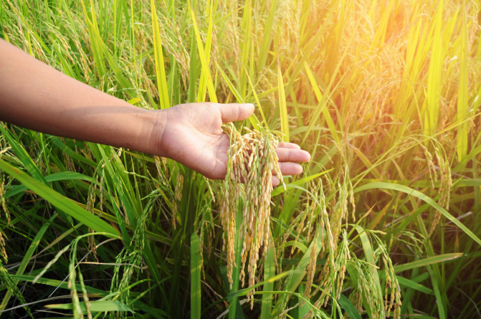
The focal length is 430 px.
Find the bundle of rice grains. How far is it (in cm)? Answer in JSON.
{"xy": [248, 198], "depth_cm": 47.6}
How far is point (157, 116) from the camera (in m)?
0.608
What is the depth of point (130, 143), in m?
0.585
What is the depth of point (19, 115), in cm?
51.8
